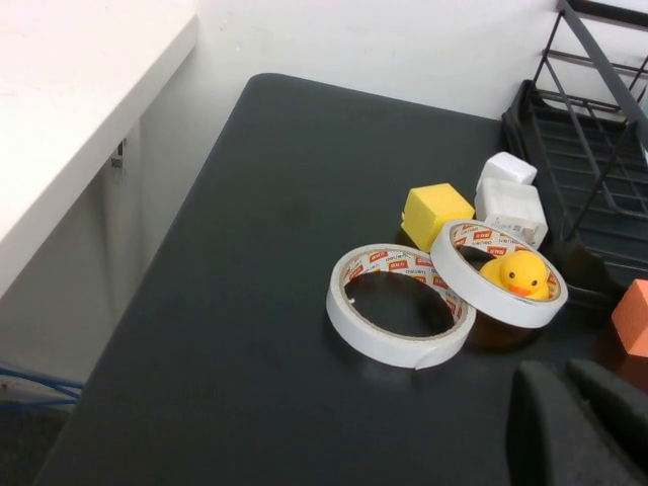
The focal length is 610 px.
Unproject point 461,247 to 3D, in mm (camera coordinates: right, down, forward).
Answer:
(105, -3, 455)

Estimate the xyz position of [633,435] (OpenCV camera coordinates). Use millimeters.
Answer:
(44, 26, 87)

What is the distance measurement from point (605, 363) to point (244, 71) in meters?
0.484

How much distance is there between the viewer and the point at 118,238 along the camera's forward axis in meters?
0.865

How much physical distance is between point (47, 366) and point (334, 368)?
94.1 cm

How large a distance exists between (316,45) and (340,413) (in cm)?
45.2

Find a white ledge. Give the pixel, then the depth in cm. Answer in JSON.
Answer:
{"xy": [72, 92], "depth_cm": 54.2}

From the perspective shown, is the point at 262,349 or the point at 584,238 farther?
the point at 584,238

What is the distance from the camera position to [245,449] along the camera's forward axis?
1.018 feet

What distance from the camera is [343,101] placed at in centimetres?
65.0

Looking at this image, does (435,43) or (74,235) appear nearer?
(435,43)

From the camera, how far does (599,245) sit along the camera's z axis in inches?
18.84

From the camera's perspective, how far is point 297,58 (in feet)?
2.210

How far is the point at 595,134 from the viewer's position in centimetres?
62.4

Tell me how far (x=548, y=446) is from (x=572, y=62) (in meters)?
0.652

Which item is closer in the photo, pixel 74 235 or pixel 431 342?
pixel 431 342

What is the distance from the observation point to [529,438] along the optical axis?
99mm

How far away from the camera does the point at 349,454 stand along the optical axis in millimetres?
318
